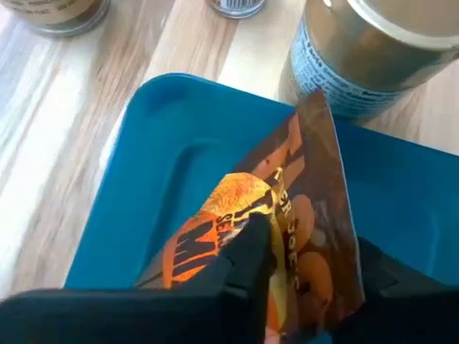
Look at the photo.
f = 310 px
Pushing it toward the image centre, which direction does the blue tray at pixel x=449, y=220 go: right or left?
Left
If this image were split down the middle into two tiles, which tile would hold the part of the blue tray at pixel x=449, y=220, left or right?
Right
